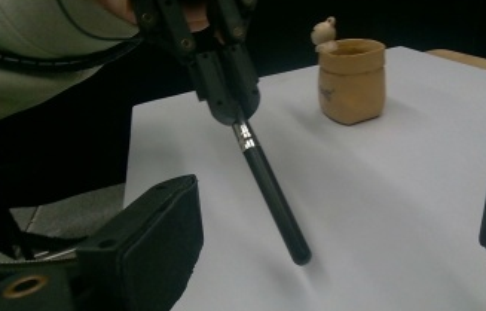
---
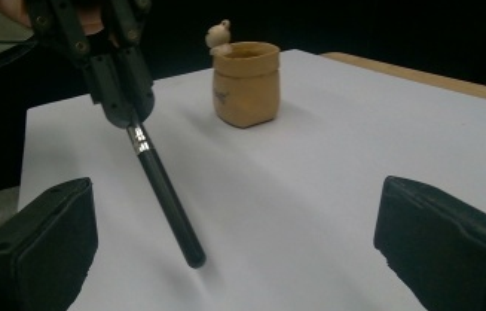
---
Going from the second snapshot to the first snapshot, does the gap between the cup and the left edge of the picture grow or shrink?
grow
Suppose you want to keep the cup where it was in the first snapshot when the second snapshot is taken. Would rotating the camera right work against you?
yes
